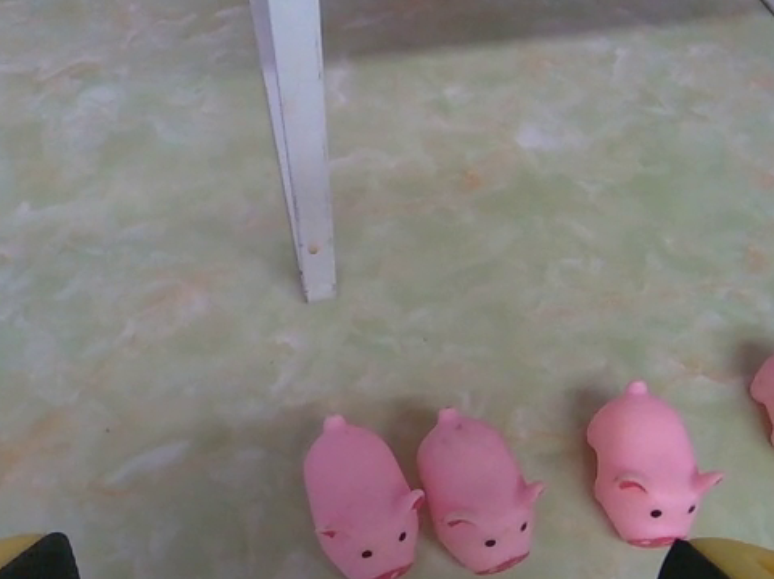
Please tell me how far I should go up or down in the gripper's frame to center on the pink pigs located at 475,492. down by 5.8 cm
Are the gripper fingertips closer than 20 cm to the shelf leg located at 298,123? yes
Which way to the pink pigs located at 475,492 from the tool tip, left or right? right
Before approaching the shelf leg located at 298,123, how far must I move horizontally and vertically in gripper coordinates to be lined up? left by 2.0 cm, up by 3.9 cm
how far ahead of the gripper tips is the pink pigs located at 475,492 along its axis about 6.9 cm
